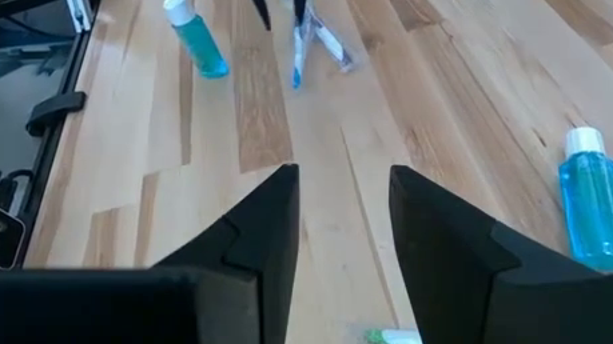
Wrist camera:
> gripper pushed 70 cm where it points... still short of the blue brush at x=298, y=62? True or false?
False
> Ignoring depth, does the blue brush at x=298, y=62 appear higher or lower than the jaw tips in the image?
The blue brush at x=298, y=62 is higher in the image.
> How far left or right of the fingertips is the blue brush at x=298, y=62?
Should be 1.6 cm left.
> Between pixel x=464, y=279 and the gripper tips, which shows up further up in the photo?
In the photo, the gripper tips appear further up.
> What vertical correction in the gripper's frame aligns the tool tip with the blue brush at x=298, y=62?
Move 4.7 cm down.
